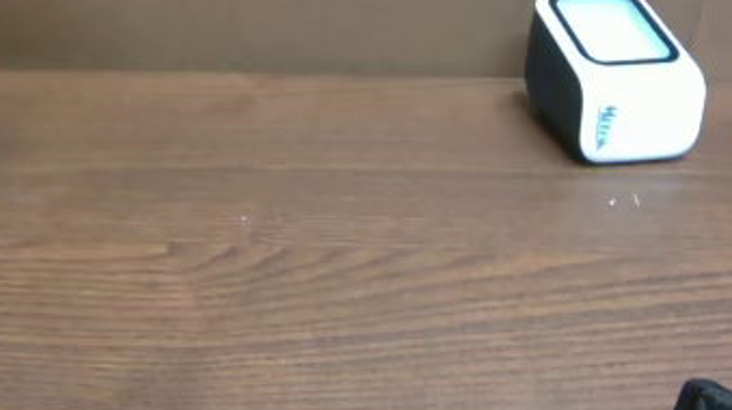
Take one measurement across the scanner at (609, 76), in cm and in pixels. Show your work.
Actual size ≈ 12.0 cm
Opposite edges: (525, 76), (705, 76)
Apparent size = 705 − 525 = 180 px
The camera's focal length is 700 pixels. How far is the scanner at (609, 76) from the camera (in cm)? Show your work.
Depth = focal length × actual size ÷ apparent size = 700 × 12.0 ÷ 180 = 46.7 cm
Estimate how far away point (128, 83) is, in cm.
59.8
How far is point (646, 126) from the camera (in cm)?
46.4
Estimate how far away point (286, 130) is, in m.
0.522
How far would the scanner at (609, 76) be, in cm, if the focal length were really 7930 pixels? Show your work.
Depth = focal length × actual size ÷ apparent size = 7930 × 12.0 ÷ 180 = 528.7 cm
